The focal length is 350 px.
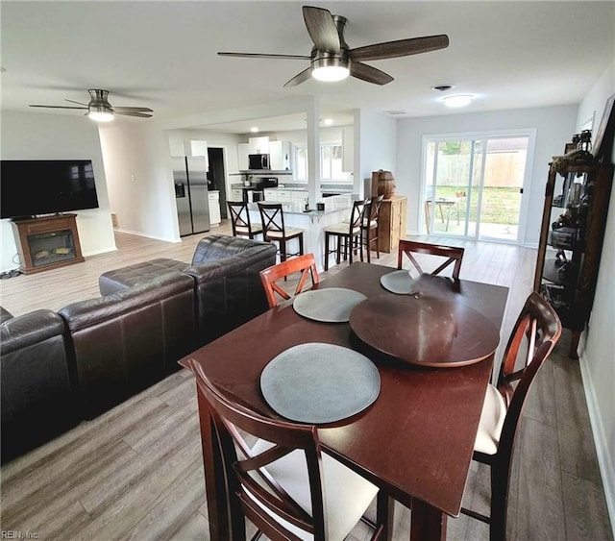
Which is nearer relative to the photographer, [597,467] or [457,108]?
[597,467]

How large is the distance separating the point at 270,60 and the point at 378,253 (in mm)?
3462

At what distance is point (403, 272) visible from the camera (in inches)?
87.2

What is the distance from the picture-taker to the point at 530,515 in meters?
1.54

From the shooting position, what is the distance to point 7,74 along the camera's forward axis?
10.6 ft

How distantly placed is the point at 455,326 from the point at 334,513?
0.87 m

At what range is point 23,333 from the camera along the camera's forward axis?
1766 millimetres

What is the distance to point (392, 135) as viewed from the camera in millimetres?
7070

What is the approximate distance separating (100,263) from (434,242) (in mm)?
6004

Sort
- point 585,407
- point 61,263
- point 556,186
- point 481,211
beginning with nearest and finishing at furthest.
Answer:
1. point 585,407
2. point 556,186
3. point 61,263
4. point 481,211

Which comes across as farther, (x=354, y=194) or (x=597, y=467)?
(x=354, y=194)

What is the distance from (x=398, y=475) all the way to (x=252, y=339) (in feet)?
2.67

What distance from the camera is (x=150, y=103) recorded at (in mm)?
4930

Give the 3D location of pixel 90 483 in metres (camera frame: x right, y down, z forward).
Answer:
(-1.09, 1.07, 1.74)

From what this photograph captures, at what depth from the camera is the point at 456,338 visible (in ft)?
4.56

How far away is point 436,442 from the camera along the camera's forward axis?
3.05 ft

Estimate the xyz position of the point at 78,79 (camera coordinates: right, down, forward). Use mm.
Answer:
(-2292, -1913, 3473)

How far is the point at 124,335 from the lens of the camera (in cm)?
218

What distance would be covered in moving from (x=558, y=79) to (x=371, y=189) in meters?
2.96

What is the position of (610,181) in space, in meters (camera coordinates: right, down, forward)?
(2.19, -0.65, 2.51)

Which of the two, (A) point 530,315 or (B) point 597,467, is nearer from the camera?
(A) point 530,315

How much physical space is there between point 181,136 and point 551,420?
310 inches

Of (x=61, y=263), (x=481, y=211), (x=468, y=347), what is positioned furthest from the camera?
(x=481, y=211)
